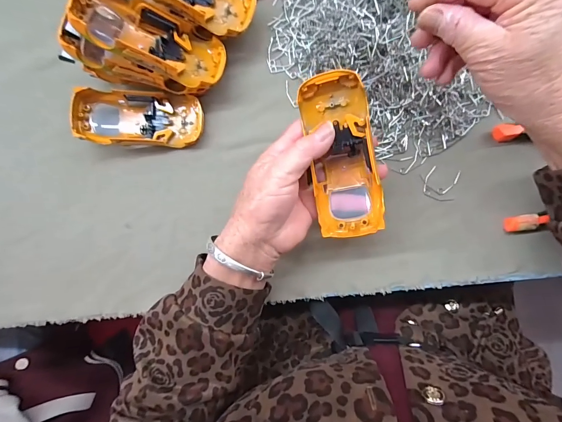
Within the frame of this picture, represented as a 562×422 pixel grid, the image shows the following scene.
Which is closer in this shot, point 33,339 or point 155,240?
point 155,240

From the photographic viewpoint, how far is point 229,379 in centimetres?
27.1

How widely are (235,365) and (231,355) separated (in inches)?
0.55

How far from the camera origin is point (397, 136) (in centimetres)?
31.2

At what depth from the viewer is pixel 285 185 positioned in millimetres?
233

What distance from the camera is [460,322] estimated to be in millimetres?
366

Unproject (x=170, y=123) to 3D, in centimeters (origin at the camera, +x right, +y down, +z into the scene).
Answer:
(-12.1, -9.6, 34.9)

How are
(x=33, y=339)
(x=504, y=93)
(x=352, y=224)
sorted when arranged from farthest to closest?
1. (x=33, y=339)
2. (x=352, y=224)
3. (x=504, y=93)

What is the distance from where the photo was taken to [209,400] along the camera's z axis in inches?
10.96

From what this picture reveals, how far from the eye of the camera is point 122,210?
0.361 metres

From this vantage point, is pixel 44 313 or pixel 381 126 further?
pixel 44 313

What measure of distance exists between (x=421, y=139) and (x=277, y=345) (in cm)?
27.9

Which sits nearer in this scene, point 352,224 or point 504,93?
point 504,93

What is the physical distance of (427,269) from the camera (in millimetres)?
310

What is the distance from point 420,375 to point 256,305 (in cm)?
13.9

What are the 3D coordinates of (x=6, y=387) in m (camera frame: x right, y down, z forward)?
(-0.436, 0.279, 0.508)

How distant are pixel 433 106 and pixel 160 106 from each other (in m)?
0.279

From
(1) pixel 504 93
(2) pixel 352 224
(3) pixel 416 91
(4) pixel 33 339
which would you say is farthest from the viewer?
(4) pixel 33 339

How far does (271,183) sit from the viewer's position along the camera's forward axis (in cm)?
23.3

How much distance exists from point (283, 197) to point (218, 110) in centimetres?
16.4

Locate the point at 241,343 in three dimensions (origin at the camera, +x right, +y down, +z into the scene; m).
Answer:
(-0.034, 0.112, 0.271)

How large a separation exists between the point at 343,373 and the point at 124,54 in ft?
1.055

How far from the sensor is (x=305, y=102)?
26.5 centimetres
